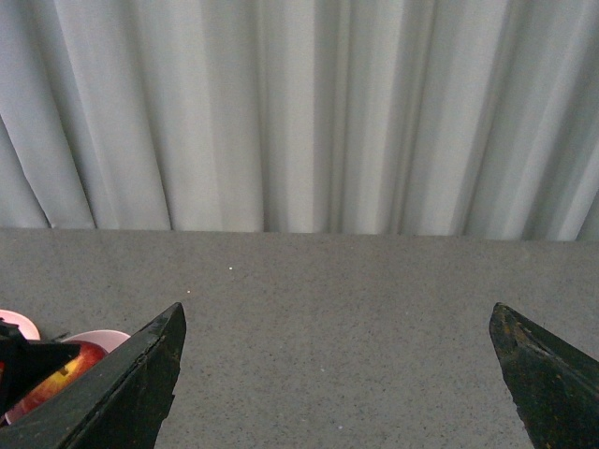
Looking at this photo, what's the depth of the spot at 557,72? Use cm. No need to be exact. 56
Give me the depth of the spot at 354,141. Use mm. 648
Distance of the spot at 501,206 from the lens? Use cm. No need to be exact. 70
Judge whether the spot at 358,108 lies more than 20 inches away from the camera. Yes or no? yes
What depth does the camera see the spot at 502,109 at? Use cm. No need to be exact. 63
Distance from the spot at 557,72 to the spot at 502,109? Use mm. 91
